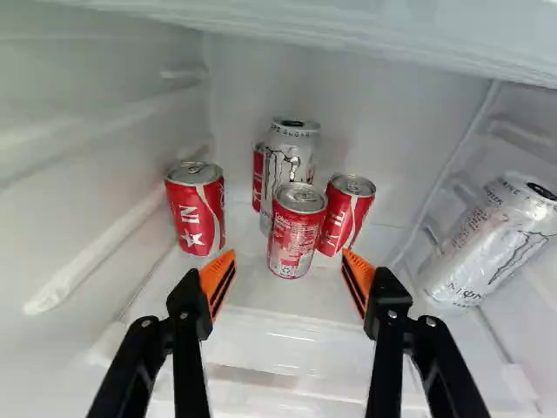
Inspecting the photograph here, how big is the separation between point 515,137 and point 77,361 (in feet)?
1.579

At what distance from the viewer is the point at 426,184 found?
1.105 feet

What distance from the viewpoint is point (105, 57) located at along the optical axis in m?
0.138

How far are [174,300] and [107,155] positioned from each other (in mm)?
123

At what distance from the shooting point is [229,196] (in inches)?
14.98

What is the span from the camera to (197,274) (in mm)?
141

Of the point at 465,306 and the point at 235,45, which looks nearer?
the point at 465,306

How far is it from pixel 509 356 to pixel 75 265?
40.2 cm

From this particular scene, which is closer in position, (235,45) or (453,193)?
(235,45)

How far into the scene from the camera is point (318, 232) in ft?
0.719

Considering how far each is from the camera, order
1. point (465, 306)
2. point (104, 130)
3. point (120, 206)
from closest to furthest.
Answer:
1. point (104, 130)
2. point (120, 206)
3. point (465, 306)

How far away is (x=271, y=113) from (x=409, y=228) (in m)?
0.310

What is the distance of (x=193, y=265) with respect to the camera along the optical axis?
0.871ft

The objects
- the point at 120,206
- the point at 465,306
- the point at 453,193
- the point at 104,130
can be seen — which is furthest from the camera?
the point at 453,193

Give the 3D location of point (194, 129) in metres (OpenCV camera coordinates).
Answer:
(-0.121, -0.116, 0.272)

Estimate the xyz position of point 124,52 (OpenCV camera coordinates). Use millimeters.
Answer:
(-123, -125, 153)

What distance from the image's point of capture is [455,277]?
8.38 inches

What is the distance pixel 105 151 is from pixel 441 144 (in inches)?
15.57

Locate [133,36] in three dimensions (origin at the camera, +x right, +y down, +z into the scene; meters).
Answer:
(-0.120, -0.142, 0.157)

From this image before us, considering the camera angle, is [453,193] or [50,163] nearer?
[50,163]

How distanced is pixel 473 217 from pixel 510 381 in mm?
163

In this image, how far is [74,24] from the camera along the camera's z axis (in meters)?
0.113

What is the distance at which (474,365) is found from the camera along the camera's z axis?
0.212 meters
